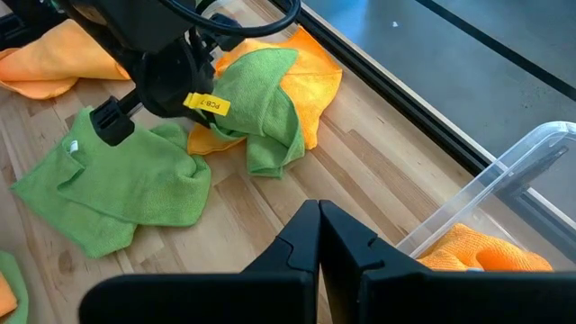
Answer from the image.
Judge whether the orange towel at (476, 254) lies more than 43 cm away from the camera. no
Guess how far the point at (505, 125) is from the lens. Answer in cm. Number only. 139.1
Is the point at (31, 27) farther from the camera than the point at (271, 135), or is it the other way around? point at (31, 27)
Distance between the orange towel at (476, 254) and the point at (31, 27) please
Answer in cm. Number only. 76.3
